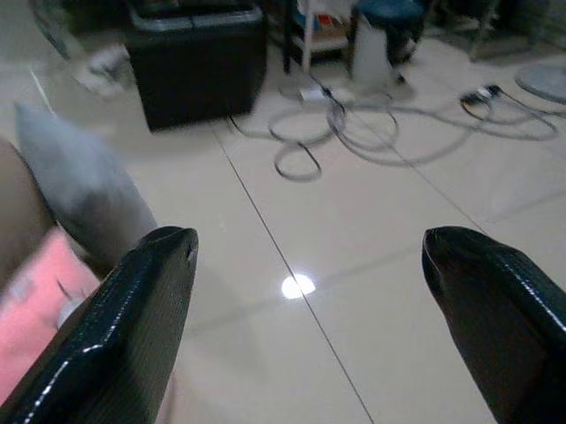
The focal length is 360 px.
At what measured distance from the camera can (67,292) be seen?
1.436 ft

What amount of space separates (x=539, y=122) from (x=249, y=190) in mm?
1131

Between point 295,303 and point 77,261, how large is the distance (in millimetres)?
476

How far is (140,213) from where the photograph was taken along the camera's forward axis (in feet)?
2.28

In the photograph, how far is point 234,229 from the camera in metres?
0.95

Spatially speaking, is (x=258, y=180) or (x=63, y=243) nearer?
(x=63, y=243)

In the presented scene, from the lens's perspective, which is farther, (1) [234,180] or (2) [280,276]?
(1) [234,180]

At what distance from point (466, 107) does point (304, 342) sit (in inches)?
46.00

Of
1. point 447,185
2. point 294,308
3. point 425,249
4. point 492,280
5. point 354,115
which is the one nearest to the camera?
point 492,280

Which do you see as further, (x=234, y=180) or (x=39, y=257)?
(x=234, y=180)

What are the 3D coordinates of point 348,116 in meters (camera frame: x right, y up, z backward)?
(0.246, 0.349, -1.353)

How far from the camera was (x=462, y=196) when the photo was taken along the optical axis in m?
1.05

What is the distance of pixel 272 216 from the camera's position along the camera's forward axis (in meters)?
0.98

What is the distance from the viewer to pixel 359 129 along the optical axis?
1.29 metres

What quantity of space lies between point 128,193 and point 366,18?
1.16 meters

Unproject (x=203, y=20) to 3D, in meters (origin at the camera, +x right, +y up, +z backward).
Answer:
(-0.241, 0.577, -1.100)

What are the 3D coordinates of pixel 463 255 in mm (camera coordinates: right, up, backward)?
(41, -11, -81)

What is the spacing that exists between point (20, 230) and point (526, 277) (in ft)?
2.00

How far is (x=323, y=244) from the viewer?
3.034 feet

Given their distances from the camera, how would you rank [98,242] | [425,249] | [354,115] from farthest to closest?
[354,115] → [98,242] → [425,249]

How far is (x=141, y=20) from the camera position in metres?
1.09

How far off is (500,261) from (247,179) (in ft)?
3.39

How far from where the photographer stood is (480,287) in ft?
0.25
